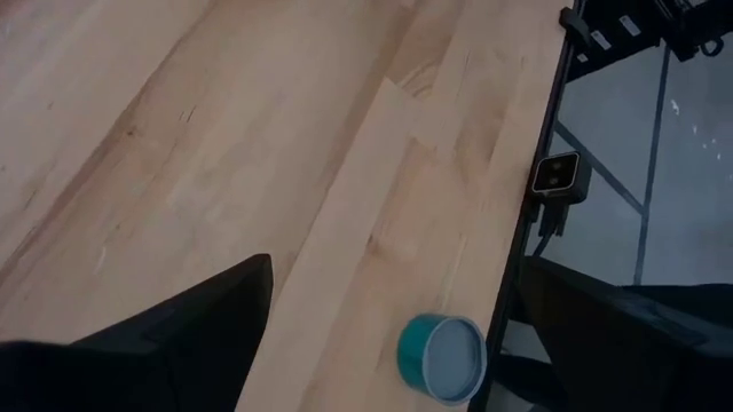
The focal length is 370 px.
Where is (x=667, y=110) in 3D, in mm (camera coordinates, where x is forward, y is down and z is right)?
(2546, -690, 2070)

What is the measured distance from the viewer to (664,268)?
2234 mm

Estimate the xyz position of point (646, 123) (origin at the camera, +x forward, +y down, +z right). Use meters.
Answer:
(2.364, -0.559, 1.788)

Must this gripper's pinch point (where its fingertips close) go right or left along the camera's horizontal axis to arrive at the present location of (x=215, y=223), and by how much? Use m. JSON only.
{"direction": "left", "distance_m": 0.110}

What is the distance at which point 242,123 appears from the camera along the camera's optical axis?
25.7 centimetres

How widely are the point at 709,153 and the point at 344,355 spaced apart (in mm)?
3703

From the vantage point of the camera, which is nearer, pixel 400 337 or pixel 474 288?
pixel 400 337

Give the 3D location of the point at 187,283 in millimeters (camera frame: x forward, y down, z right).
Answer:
(228, 45, -112)

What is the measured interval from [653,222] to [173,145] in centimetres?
274.6

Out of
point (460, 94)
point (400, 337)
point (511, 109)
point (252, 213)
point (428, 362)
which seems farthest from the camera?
point (511, 109)

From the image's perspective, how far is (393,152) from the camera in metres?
0.318

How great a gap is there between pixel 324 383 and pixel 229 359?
8.05 inches

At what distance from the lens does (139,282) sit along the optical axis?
21.5 cm

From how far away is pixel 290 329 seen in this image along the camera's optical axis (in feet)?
0.837

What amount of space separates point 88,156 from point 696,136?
368.3cm

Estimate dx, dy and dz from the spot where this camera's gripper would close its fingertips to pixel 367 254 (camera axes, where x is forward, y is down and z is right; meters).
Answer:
(0.183, 0.016, -0.012)

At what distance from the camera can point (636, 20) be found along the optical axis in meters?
0.592

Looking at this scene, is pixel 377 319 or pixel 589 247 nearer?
pixel 377 319

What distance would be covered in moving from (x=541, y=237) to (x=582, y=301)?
1.045ft

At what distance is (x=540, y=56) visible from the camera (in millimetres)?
448

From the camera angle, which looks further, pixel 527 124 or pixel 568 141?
pixel 568 141

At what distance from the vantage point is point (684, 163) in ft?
8.440

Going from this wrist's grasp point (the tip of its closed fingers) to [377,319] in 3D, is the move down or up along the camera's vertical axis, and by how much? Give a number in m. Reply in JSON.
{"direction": "down", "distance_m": 0.067}

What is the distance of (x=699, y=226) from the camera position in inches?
100.57

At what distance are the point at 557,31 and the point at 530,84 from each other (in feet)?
0.355

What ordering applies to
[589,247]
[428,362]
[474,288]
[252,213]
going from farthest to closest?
[589,247]
[474,288]
[428,362]
[252,213]

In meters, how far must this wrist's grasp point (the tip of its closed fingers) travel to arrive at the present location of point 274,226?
0.168
